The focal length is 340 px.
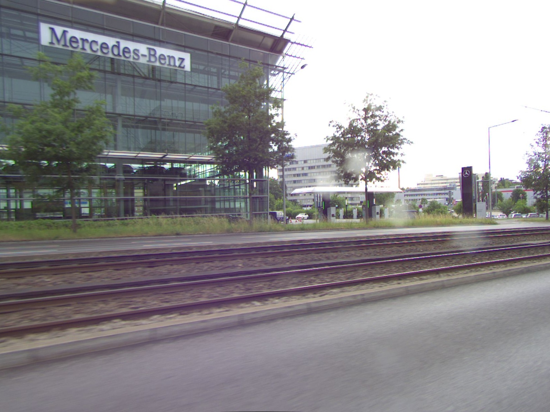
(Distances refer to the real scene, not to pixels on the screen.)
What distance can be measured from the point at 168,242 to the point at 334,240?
6.60 m

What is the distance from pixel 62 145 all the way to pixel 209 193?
1929 cm

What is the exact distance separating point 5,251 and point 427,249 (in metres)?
13.9

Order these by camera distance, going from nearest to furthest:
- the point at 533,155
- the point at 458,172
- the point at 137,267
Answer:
the point at 137,267 → the point at 533,155 → the point at 458,172

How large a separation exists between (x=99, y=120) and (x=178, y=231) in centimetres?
750

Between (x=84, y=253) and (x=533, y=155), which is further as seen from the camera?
(x=533, y=155)

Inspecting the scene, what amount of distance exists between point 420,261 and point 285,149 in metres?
16.4

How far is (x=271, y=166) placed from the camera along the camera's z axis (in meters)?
23.7

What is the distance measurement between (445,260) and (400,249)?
5.29ft

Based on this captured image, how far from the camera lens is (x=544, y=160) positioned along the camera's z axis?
169 ft

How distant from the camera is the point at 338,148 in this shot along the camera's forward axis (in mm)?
31495

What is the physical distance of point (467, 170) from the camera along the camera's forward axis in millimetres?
54924

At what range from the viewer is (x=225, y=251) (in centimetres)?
1078

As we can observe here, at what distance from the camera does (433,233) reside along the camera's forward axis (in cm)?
1710

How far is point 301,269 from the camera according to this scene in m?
8.13

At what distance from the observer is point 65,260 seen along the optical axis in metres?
8.36

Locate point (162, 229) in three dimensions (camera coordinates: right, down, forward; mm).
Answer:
(-6893, 1383, 20371)

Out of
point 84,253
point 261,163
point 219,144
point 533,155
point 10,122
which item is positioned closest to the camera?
point 84,253

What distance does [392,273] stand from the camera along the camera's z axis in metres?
7.65

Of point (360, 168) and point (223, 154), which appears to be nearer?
point (223, 154)

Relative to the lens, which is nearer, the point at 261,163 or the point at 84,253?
the point at 84,253

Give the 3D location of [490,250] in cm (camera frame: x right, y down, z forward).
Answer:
(806, 159, 1292)

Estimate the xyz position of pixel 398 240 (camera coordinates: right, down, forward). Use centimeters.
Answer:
(478, 129, 1330)
